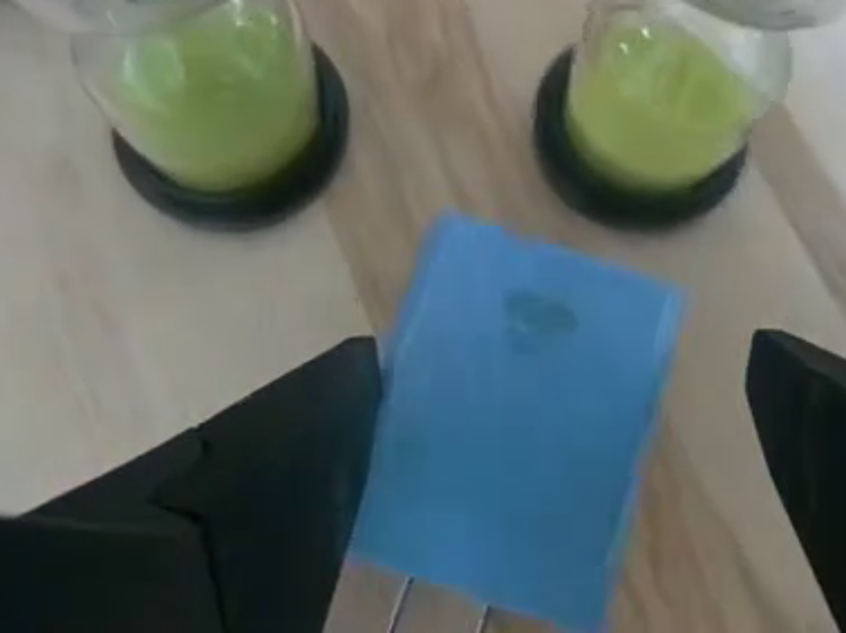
end-effector offset to the blue block at (513, 401) (inches): left: 0.3 / down: 0.4 / forward: 0.3
